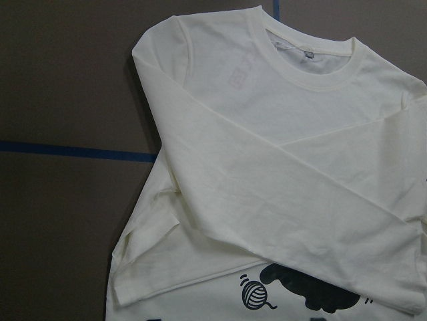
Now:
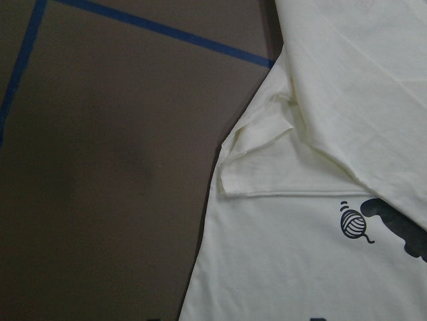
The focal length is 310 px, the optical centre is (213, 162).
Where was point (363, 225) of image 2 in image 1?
[264, 294]
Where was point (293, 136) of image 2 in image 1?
[185, 225]
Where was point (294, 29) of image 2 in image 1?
[171, 119]
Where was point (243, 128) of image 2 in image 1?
[131, 232]
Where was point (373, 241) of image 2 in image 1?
[275, 306]
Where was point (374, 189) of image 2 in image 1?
[269, 257]
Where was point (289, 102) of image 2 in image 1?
[176, 193]
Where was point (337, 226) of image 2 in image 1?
[239, 301]
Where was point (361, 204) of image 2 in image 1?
[260, 273]
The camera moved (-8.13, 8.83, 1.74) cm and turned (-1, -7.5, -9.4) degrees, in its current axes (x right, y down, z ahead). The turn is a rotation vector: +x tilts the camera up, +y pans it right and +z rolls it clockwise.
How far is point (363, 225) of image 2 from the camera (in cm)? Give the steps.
In image 1: (264, 294)
Lens distortion: small
With the camera's turn undone = (264, 294) rotated by (1, 7.5, 9.4) degrees = (284, 301)
Disparity in x = 284 - 363 = -79 px
Pixels from centre = 284 - 213 = 71 px
Depth = (focal length × move right - pixels from centre × move ahead) / disparity = (310 × (-8.13) - 71 × 1.74) / (-79) = (-2520.3 - 123.54) / (-79) = -2643.84 / (-79) = 33.5 cm
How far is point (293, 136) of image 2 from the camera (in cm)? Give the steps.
In image 1: (185, 225)
Lens distortion: small
With the camera's turn undone = (185, 225) rotated by (1, 7.5, 9.4) degrees = (216, 217)
Disparity in y = 217 - 136 = 81 px
Pixels from centre = 217 - 162 = 55 px
Depth = (focal length × move down - pixels from centre × move ahead) / disparity = (310 × 8.83 - 55 × 1.74) / 81 = (2737.3 - 95.7) / 81 = 2641.6 / 81 = 32.6 cm
